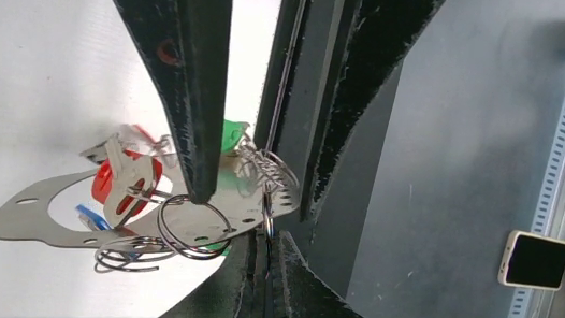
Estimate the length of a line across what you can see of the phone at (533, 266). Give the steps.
Physical span ~ 7.9 cm
Edge pixels: (529, 287), (541, 235)
Span in pixels = sqrt((541 - 529)**2 + (287 - 235)**2) = 53 px
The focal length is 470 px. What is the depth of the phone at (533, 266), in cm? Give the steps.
Depth = focal length * physical span / span in pixels = 470 * 7.9 / 53 = 70.1 cm
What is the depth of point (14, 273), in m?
0.342
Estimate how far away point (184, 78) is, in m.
0.102
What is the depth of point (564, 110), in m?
0.683
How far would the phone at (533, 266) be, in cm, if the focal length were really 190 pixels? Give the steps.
Depth = focal length * physical span / span in pixels = 190 * 7.9 / 53 = 28.3 cm
